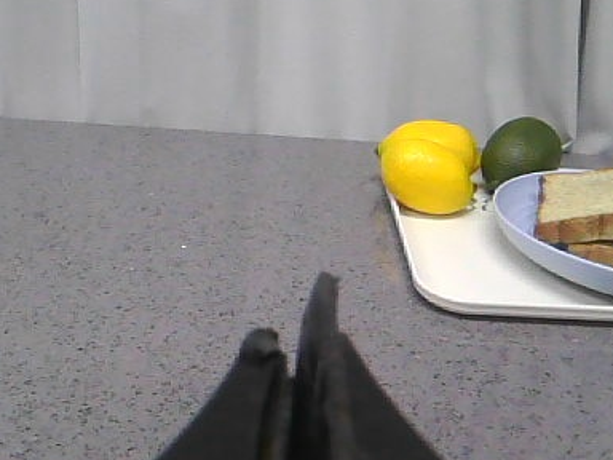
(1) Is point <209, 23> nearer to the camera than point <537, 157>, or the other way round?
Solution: point <537, 157>
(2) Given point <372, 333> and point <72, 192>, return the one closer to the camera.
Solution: point <372, 333>
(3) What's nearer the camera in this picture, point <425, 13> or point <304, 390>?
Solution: point <304, 390>
